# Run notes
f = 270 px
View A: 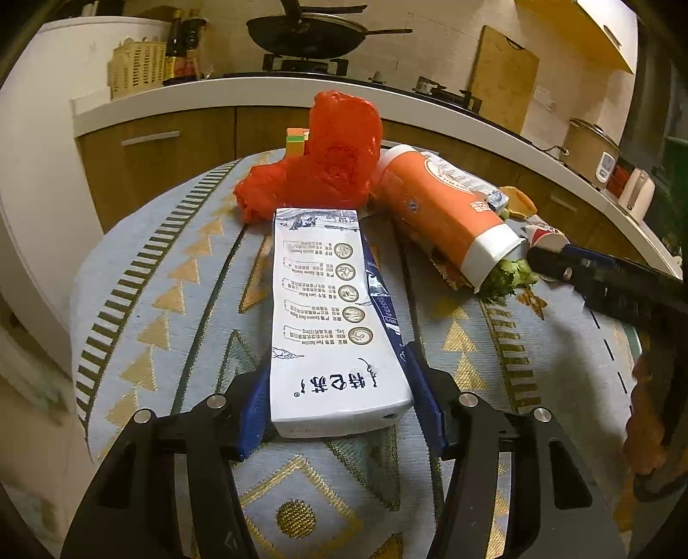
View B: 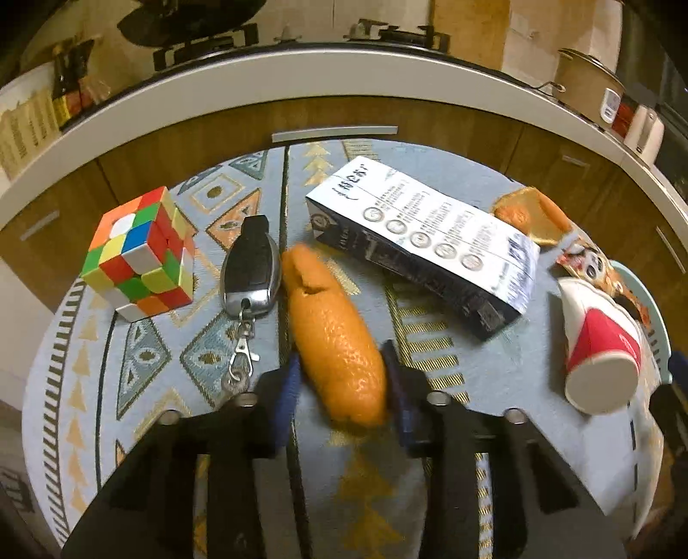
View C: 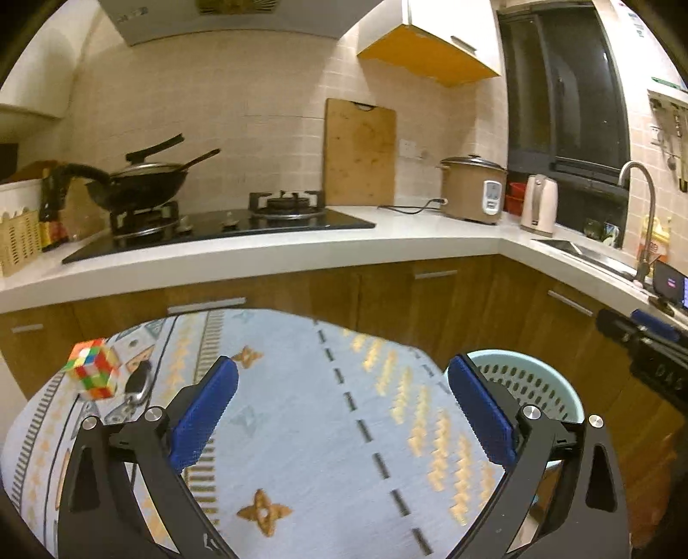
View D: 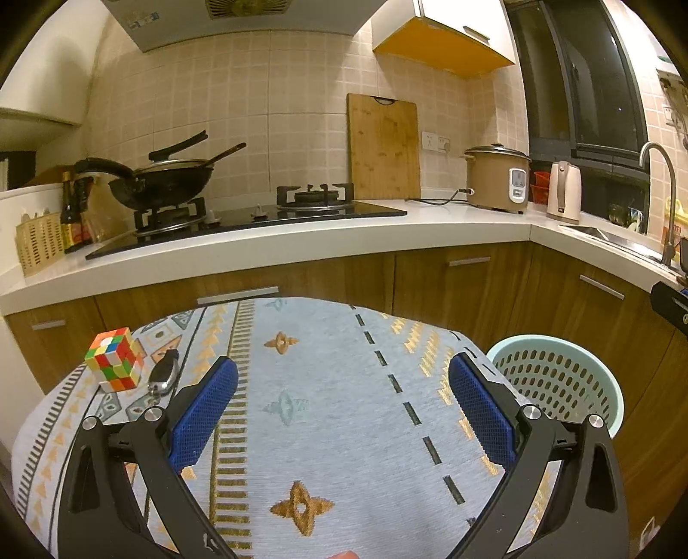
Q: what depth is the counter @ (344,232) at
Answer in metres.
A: 0.436 m
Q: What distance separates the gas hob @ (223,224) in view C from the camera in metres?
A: 0.506 m
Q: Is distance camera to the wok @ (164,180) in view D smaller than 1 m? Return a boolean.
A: true
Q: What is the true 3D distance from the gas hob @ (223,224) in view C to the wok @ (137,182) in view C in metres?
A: 0.244 m
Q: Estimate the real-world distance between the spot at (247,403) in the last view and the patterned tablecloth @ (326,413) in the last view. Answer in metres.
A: 0.077 m
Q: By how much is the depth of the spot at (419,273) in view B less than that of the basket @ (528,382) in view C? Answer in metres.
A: 0.273 m
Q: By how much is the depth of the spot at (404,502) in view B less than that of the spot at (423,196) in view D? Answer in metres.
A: 1.022 m
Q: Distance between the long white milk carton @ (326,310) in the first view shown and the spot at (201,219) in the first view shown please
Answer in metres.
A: 0.168 m
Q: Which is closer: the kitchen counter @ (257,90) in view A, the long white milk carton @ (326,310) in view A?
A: the long white milk carton
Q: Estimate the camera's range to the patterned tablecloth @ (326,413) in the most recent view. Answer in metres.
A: 0.214 m
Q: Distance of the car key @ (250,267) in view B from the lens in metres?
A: 0.144 m
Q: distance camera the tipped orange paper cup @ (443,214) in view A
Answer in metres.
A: 0.149 m
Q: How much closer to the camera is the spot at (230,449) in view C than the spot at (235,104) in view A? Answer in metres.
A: 0.142 m
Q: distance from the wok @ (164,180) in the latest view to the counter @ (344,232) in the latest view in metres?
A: 0.435 m
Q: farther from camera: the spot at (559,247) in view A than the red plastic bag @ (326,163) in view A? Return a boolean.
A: true
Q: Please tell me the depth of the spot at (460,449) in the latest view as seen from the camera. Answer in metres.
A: 0.163 m
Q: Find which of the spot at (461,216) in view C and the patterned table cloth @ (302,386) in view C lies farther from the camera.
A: the spot at (461,216) in view C
